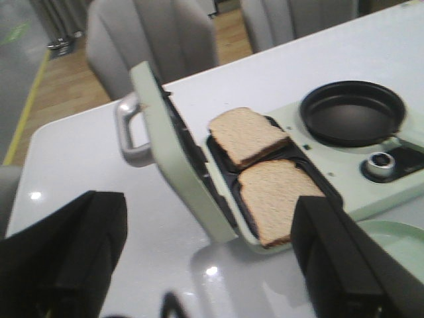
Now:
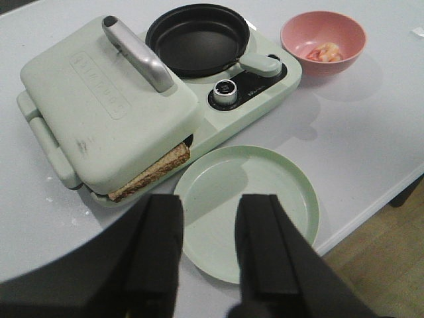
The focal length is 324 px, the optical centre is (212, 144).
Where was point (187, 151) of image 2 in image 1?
hidden
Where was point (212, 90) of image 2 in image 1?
[366, 161]
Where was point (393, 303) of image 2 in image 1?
out of view
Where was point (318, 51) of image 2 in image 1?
out of view
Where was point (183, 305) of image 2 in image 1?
out of view
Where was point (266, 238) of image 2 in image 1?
on the gripper
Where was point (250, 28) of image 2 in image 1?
[408, 105]
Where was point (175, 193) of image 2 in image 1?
hidden
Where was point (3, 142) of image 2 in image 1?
hidden
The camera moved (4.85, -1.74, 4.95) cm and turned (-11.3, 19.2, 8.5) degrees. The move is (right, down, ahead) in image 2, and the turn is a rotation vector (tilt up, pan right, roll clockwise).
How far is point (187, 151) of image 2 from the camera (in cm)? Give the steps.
Same point in image 1: hidden, so can't triangulate
Depth ≈ 39.9 cm
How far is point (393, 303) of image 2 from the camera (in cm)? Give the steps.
Same point in image 1: out of view, so can't triangulate
Depth ≈ 106.9 cm
